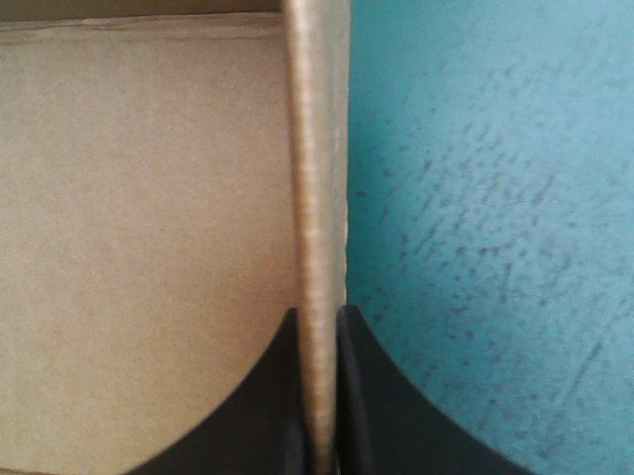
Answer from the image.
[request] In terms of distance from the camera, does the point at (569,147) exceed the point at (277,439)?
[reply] yes
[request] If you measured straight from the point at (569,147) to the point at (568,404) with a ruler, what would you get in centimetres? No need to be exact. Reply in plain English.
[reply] Approximately 11 cm.
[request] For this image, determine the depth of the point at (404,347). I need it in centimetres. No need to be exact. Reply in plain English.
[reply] It's 22 cm away.
